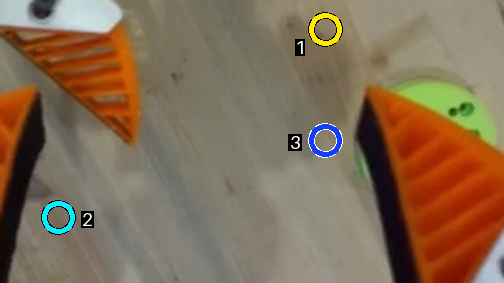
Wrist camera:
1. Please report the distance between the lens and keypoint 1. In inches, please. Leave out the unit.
18.5
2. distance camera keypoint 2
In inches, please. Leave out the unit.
19.2
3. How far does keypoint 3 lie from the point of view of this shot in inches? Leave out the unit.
19.5
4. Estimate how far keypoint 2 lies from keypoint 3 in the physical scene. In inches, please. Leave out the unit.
7.7
